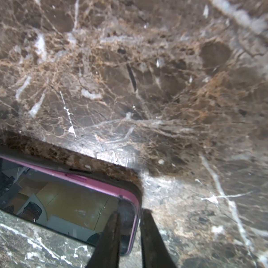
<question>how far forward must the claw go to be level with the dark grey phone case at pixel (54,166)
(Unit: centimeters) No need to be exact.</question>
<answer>4 cm.</answer>
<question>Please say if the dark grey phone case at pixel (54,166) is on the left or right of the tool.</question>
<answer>Left.</answer>
